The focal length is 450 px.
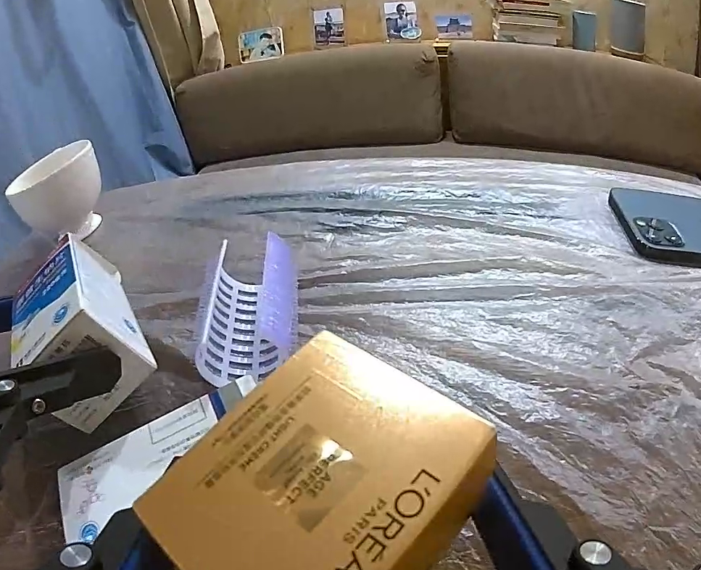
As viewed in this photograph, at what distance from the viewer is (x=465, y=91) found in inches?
47.44

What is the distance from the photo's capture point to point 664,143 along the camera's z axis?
107.8 centimetres

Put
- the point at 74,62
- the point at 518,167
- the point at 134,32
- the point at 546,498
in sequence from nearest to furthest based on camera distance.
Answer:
the point at 546,498, the point at 518,167, the point at 74,62, the point at 134,32

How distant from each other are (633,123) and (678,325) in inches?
50.26

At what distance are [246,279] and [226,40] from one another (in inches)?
59.86

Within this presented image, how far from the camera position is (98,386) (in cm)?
13.0

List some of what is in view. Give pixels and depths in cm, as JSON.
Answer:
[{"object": "table", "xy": [612, 375], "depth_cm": 14.6}, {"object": "gold carton", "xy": [319, 502], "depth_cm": 6.4}]

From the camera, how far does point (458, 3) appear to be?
48.68 inches

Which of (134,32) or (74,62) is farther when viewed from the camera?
(134,32)

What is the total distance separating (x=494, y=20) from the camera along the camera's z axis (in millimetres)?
1224

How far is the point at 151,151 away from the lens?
1312mm

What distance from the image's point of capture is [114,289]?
0.556ft

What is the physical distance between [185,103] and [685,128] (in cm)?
161.2

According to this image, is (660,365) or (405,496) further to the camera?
(660,365)

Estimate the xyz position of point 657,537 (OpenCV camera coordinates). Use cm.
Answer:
(9.8, 7.4, 9.7)

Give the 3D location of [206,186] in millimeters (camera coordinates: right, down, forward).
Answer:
(-108, -77, 320)

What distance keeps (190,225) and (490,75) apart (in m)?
1.176

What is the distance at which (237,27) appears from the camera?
1365 mm
